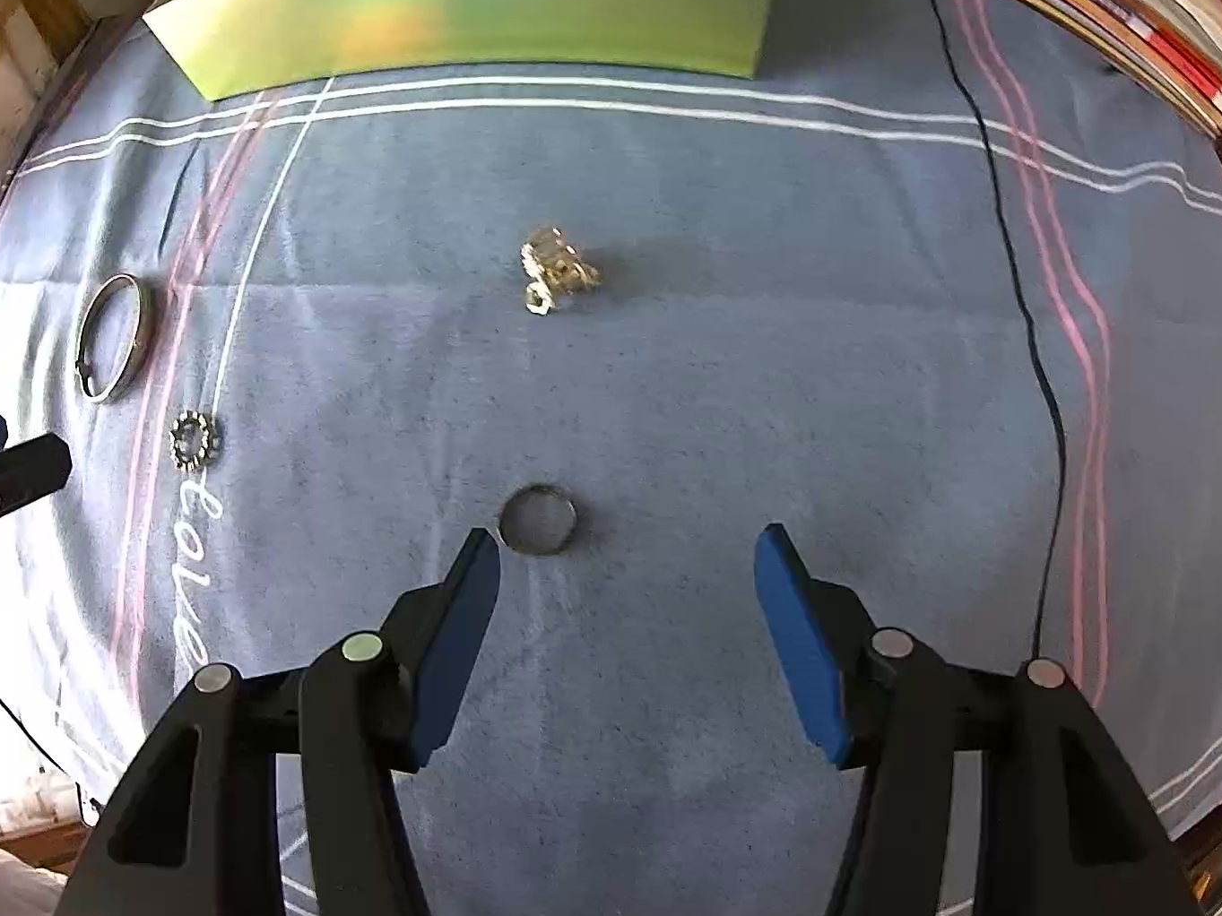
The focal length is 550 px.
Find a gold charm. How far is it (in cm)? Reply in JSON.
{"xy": [556, 269], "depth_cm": 15.5}
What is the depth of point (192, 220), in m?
0.177
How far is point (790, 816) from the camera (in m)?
0.121
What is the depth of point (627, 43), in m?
0.178
